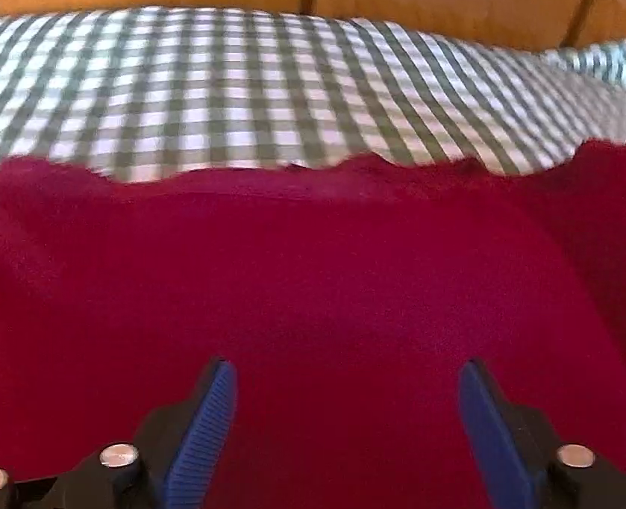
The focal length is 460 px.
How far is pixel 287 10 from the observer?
0.493 metres

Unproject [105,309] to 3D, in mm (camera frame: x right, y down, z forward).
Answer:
(-77, 20, 159)

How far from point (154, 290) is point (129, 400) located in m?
0.045

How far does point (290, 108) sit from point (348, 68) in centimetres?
9.5

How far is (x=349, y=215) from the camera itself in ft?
0.692

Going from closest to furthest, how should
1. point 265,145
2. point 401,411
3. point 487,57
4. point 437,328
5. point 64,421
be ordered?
point 64,421, point 401,411, point 437,328, point 265,145, point 487,57

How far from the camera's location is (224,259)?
0.600 feet

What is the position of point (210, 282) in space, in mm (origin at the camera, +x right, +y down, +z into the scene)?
(-39, 11, 175)

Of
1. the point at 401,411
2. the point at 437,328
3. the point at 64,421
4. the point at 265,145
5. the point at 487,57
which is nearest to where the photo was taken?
the point at 64,421

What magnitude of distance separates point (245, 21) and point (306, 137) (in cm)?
19.7

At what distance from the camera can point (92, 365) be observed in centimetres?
14.4

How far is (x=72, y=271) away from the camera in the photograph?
6.49 inches

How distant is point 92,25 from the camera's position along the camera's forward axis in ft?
1.194

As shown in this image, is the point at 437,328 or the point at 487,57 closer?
the point at 437,328

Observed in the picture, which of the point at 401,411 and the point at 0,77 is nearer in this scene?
the point at 401,411

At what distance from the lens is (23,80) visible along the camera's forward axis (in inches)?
11.76

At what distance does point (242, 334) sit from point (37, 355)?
7.6 centimetres

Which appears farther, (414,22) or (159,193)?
(414,22)

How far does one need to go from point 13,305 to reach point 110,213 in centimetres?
5.8

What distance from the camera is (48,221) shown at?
17.3cm

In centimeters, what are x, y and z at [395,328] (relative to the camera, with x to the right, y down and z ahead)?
(3.2, 2.8, 17.6)

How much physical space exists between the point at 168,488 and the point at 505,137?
1.176 feet

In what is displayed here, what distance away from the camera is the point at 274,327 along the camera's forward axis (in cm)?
16.7
